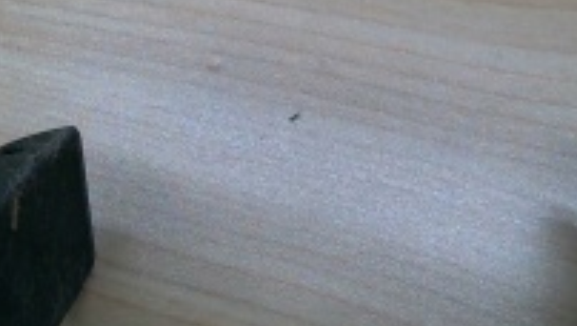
What's the depth to the spot at pixel (438,173)?
(A) 4.2 in (B) 6.5 in
A
distance from the spot at pixel (461,24) to the spot at pixel (487,201)?
(A) 0.5 in (B) 0.9 in (C) 0.3 in (D) 1.4 in
D
Is the spot at pixel (195,12) nearer than 2.2 in to the camera or not?
(A) Yes (B) No
B
Now find how far the spot at pixel (161,155) is from the spot at pixel (275,278).
(A) 2.7 in (B) 1.8 in (C) 4.2 in (D) 1.2 in
D
How far does the camera sit from the spot at pixel (487,201)?
(A) 4.1 in (B) 16.7 in (C) 8.3 in (D) 33.9 in
A
Estimate the camera's range to the spot at pixel (461,24).
(A) 4.7 in (B) 2.6 in
A
How far does the camera sit from the spot at pixel (418,147)?
(A) 1.2 in (B) 2.2 in (C) 4.2 in
C
how far is the spot at pixel (438,173) from the spot at pixel (195,12) in real life
(A) 1.0 in (B) 2.2 in
B
